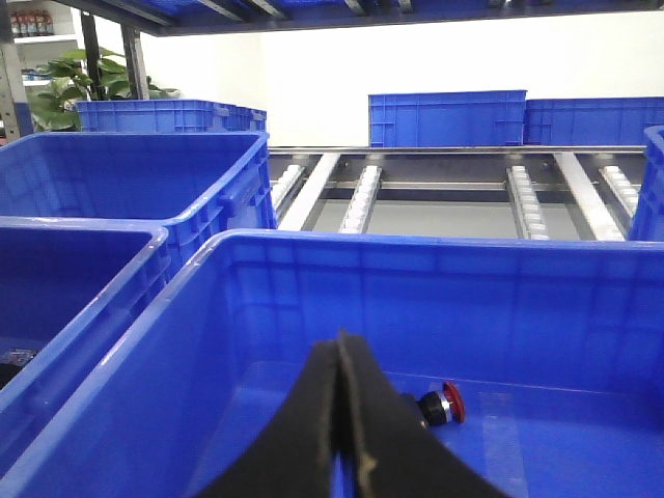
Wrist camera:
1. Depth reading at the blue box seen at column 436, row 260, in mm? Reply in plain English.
Somewhere near 441 mm.
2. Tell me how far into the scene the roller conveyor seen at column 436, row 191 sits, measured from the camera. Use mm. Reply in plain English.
The roller conveyor seen at column 436, row 191 sits about 1010 mm away.
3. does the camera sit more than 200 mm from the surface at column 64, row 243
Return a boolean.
true
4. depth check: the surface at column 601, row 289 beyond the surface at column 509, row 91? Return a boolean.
false
